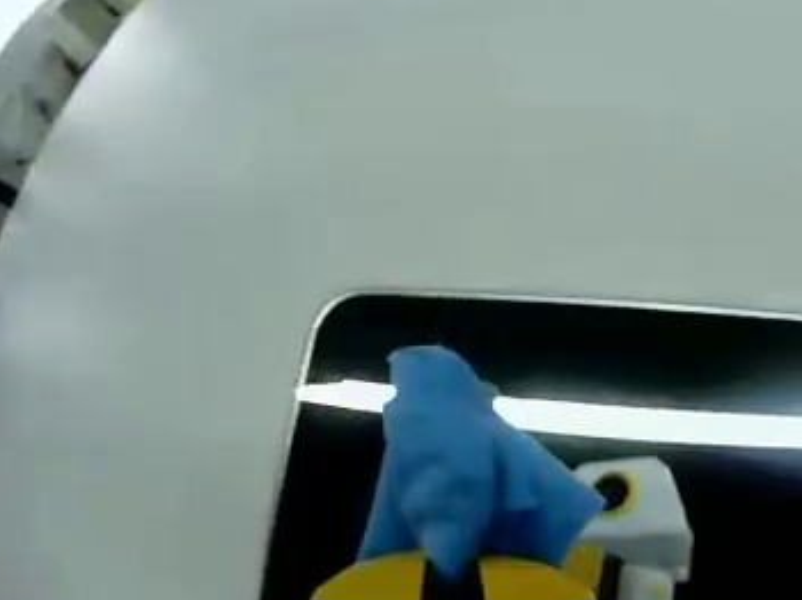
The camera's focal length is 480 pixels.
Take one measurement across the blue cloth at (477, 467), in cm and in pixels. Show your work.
Real span ≈ 4.9 cm
Endpoints: (386, 453), (585, 485)
Span in pixels = √((585 − 386)² + (485 − 453)²) = 202 px
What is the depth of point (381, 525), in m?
0.11
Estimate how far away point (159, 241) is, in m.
0.24
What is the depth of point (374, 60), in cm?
22.4
